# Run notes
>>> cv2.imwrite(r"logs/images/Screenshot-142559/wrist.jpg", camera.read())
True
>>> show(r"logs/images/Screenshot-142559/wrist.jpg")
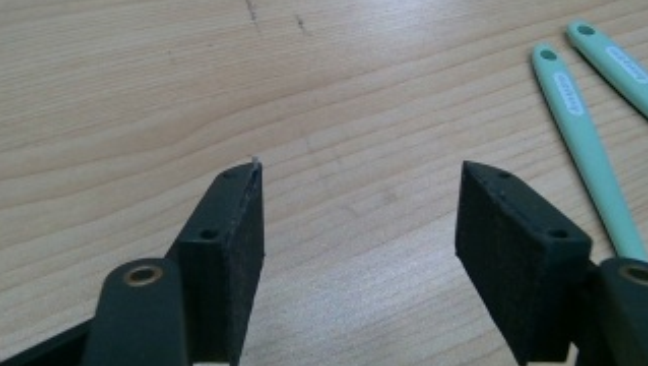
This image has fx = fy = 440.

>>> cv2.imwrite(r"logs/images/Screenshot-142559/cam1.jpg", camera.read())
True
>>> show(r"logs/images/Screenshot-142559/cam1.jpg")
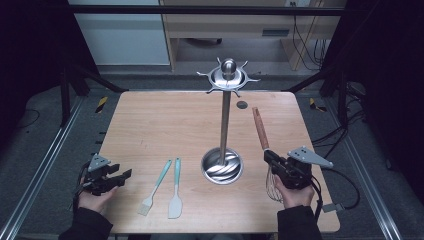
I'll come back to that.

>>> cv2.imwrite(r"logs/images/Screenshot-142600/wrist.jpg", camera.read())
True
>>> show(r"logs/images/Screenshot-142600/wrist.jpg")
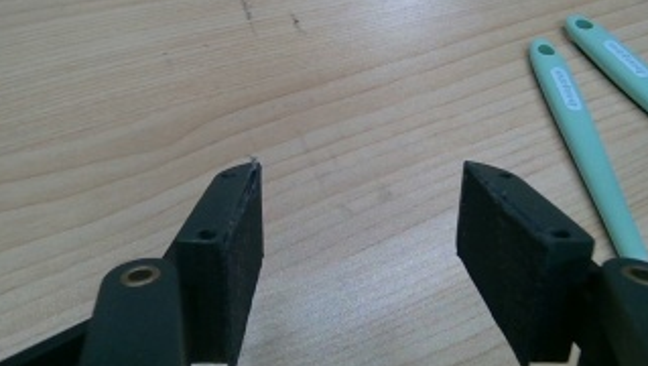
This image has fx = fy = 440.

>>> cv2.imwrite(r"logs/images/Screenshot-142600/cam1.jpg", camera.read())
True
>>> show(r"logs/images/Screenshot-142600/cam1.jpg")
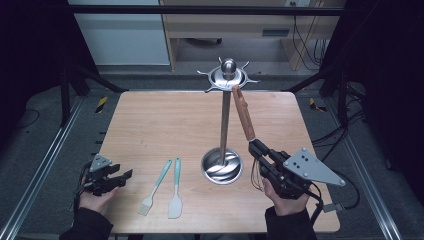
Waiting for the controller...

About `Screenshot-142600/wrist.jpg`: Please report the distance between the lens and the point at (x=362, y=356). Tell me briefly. Estimated at 13.9 cm.
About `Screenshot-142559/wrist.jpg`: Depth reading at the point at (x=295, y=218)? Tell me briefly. The point at (x=295, y=218) sits about 16.2 cm away.
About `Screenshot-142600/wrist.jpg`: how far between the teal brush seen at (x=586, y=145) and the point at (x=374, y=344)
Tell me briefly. Around 11.5 cm, point to point.
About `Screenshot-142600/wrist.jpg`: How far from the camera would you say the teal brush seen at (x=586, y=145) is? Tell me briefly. Approximately 17.6 cm.
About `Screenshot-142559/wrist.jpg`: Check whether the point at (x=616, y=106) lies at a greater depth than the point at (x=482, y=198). yes
